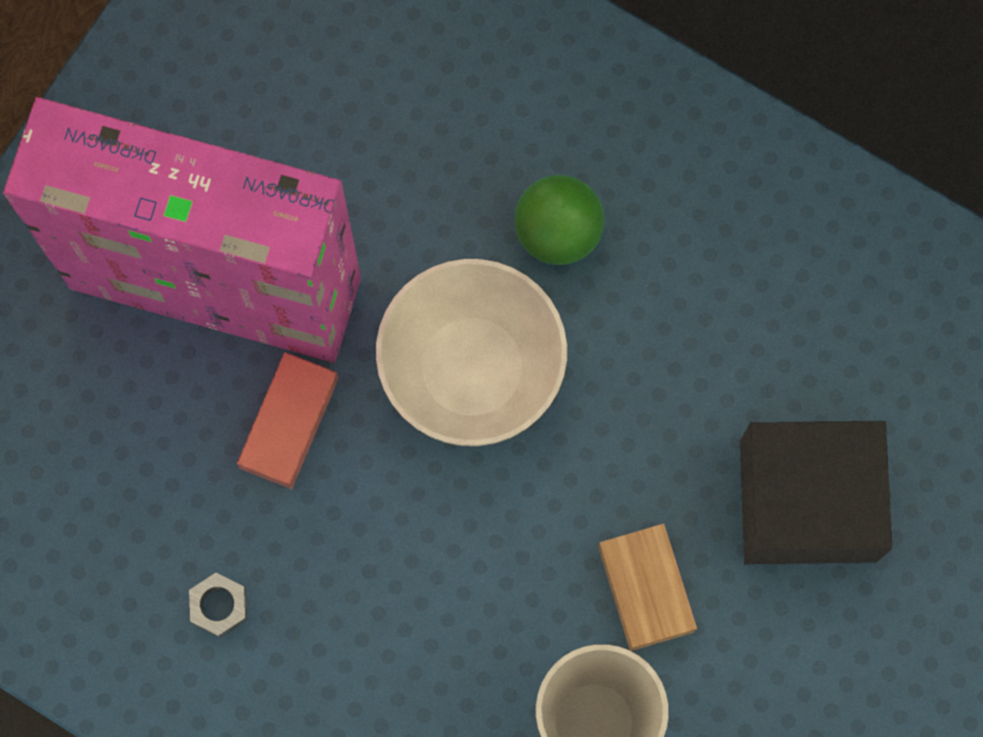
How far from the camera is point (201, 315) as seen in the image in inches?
54.90

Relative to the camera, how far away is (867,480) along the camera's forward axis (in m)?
1.35

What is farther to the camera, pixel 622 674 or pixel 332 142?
pixel 332 142

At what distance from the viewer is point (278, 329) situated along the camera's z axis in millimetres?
1371

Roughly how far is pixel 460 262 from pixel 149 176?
0.23 meters

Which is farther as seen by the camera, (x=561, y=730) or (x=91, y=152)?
(x=561, y=730)

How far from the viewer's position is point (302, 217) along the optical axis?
48.36 inches

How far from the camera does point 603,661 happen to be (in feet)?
4.31

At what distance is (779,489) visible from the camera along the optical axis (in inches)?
52.92

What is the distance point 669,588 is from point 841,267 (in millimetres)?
230

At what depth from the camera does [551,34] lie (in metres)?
1.47

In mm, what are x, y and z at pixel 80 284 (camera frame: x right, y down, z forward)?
(-248, -51, 1407)

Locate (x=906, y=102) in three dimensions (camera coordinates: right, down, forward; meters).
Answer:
(0.329, -0.211, 1.848)

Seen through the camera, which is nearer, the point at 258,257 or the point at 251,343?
the point at 258,257

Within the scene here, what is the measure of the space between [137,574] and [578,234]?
1.088 ft

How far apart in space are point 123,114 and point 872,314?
47.9 centimetres

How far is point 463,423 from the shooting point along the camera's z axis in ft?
4.60
